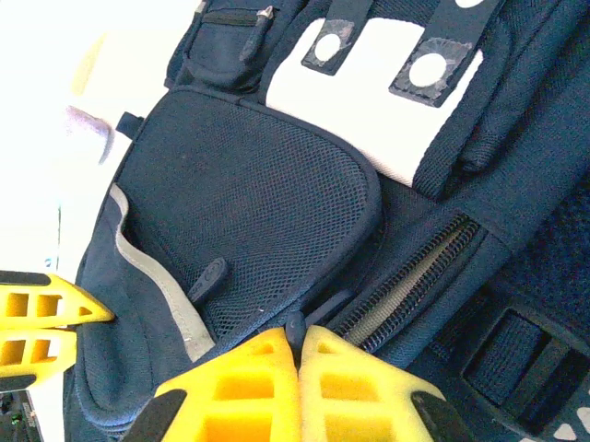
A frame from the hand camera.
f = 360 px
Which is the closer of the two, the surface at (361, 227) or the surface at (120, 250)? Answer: the surface at (361, 227)
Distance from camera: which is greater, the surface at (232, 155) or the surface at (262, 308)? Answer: the surface at (232, 155)
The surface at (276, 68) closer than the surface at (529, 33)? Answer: no
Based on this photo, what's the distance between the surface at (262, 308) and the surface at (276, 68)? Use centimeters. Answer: 13.3 centimeters
